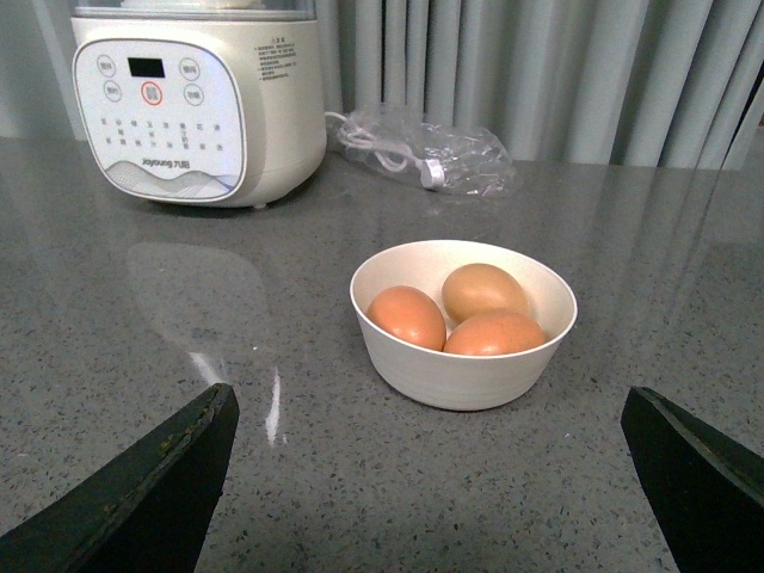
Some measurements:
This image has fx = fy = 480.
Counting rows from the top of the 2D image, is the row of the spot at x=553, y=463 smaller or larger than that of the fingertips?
larger

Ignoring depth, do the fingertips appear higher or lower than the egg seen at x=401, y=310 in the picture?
lower

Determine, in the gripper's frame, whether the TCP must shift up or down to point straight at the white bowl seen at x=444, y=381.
down

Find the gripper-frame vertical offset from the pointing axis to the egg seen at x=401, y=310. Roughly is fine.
6 centimeters down

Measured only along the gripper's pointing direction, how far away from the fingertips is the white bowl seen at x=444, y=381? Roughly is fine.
9 centimeters

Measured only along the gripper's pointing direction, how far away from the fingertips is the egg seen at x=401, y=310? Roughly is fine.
13 centimeters

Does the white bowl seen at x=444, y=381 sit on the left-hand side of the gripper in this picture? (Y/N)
N

